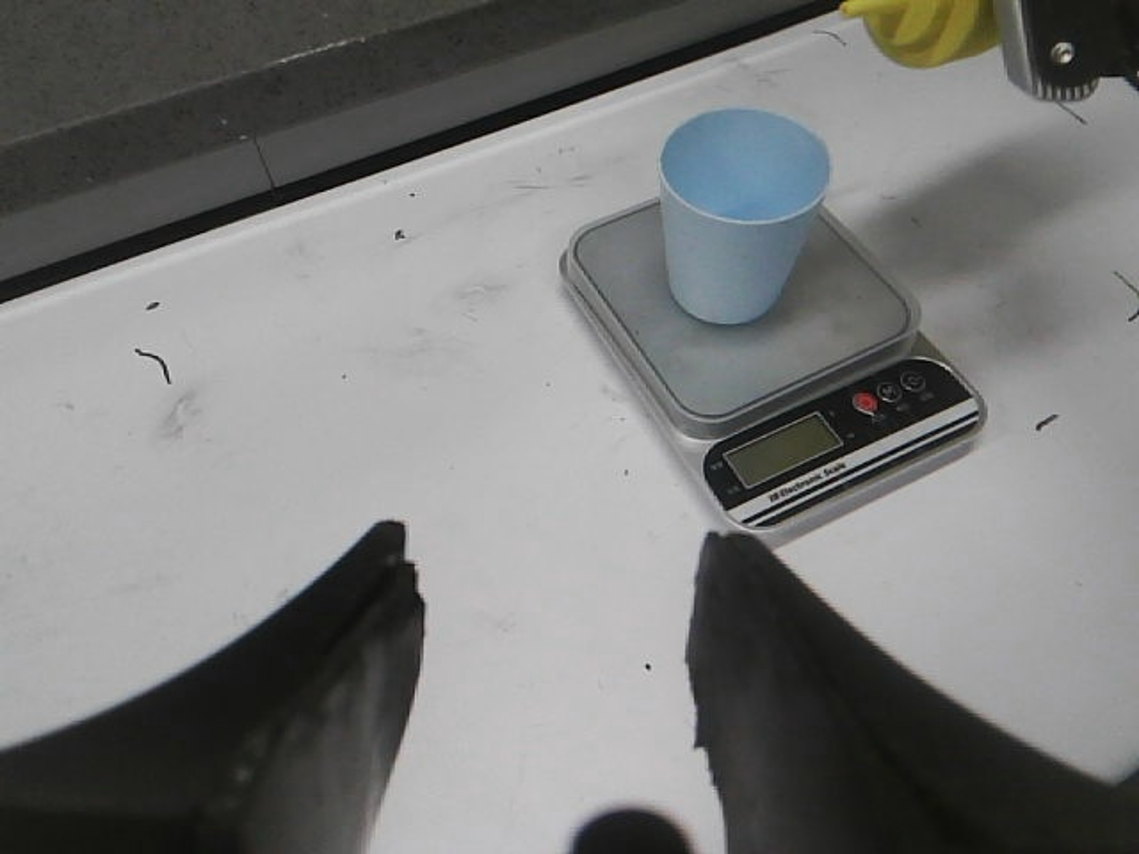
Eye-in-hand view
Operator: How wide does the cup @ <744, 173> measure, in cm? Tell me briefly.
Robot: The real-world width of the cup @ <744, 173> is close to 6.5 centimetres.
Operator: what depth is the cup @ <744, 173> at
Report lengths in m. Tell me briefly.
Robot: The depth of the cup @ <744, 173> is 0.424 metres.
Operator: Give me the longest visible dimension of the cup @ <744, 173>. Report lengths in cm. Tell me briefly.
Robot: The physical length of the cup @ <744, 173> comes to roughly 9.9 centimetres.
